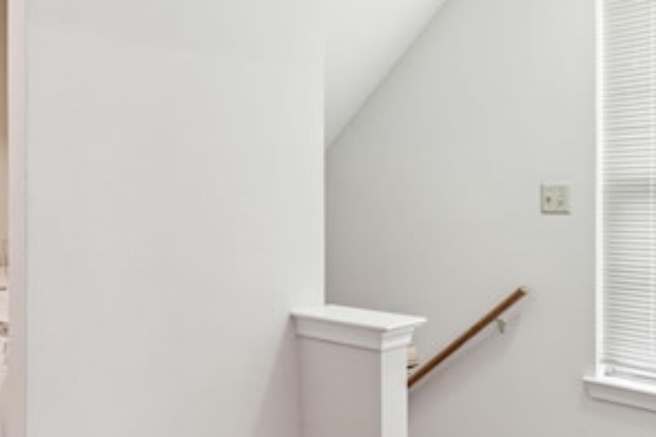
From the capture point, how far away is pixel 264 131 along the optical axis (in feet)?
6.25

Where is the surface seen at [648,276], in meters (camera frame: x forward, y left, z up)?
(2.62, -1.10, -0.20)

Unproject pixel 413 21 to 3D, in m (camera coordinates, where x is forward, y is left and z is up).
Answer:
(2.93, -0.34, 0.86)

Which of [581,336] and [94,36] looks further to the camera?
[581,336]

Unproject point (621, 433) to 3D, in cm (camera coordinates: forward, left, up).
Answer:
(262, -101, -76)

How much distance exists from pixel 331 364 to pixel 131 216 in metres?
0.75

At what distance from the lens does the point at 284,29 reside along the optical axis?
1.96 m

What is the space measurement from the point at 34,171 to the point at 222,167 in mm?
558

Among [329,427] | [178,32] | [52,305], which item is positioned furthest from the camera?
[329,427]

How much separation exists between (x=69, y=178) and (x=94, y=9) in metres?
0.40

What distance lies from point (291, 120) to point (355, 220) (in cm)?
138

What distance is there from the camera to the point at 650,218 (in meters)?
2.61

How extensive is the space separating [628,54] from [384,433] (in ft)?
5.52

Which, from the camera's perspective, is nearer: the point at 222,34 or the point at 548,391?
the point at 222,34

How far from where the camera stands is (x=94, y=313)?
1476 mm

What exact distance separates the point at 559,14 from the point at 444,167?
0.74 meters

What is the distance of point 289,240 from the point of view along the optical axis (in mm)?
1996

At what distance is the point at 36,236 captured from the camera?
136 cm

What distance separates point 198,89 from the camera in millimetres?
1706

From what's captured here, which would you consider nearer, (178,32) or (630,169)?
(178,32)

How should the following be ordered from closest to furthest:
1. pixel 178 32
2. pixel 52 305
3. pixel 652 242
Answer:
pixel 52 305
pixel 178 32
pixel 652 242

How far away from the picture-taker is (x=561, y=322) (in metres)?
2.75

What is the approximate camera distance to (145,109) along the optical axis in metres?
1.57
